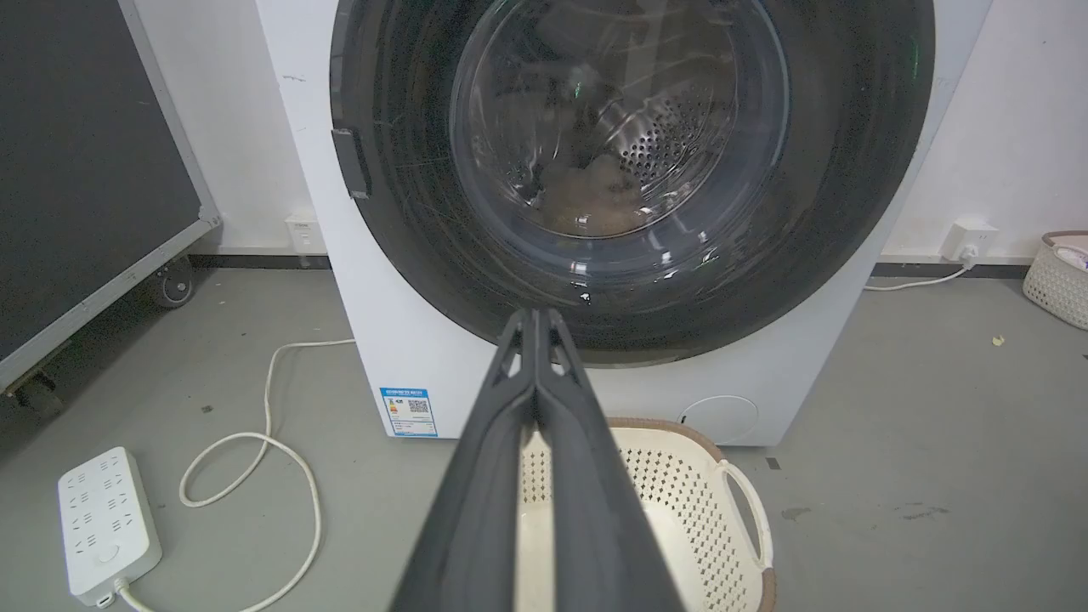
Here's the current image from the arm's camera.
Input: Please state where the wall socket is relative to the camera as three numbers (x, y, z) in cm, using axes x right, y up, z backward.
Output: 105.6, 15.8, -97.0
